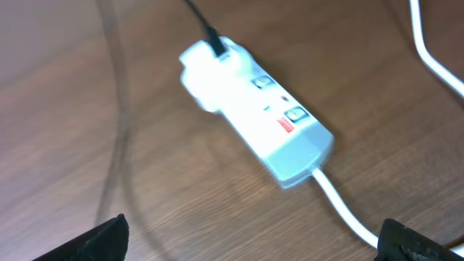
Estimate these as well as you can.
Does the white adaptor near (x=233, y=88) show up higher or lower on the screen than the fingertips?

higher

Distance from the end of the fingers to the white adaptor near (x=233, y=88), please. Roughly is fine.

7 in

